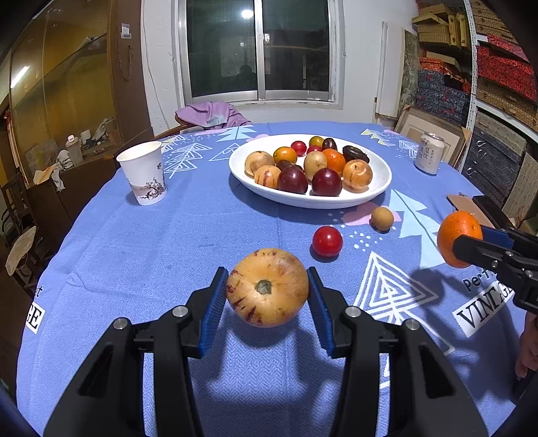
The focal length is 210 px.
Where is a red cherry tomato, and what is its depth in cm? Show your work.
Pixel: (327, 241)
Opposite edges: (324, 259), (330, 226)
Apparent size = √((330 − 324)² + (259 − 226)²) = 34 px
Actual size ≈ 3.2 cm
Depth = focal length × actual size / apparent size = 210 × 3.2 / 34 = 19.8 cm
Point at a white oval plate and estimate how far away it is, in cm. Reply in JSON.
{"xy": [377, 192], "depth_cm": 22.1}
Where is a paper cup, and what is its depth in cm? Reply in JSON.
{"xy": [143, 176], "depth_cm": 25.2}
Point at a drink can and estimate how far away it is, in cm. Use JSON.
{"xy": [429, 153], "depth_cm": 33.1}
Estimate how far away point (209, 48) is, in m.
1.044
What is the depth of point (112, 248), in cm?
20.4
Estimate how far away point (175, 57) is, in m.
0.960
